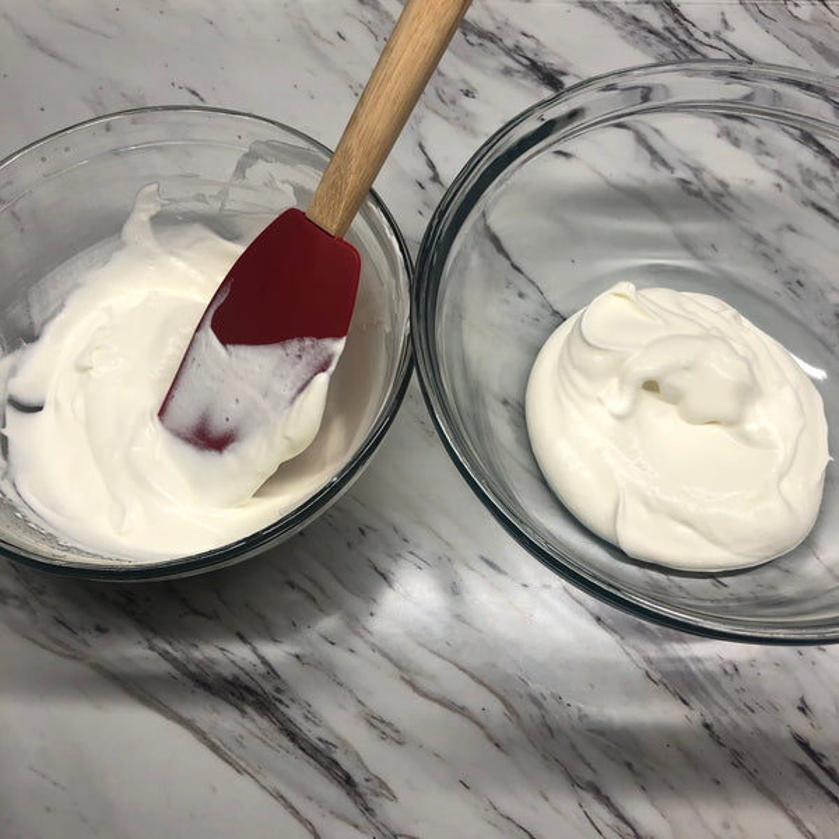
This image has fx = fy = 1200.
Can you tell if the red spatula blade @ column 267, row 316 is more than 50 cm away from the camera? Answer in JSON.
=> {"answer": false}
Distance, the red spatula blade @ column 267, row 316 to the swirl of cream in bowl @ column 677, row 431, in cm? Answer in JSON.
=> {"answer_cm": 15.8}
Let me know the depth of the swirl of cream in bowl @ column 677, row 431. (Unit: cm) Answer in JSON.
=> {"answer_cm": 44.8}
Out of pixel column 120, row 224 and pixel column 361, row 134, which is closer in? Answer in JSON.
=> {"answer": "pixel column 361, row 134"}
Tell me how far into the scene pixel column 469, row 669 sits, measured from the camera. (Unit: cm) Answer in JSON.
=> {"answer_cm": 46.2}
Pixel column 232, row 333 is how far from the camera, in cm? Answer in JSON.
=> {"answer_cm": 43.8}
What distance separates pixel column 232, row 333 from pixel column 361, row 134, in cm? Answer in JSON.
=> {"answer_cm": 8.9}
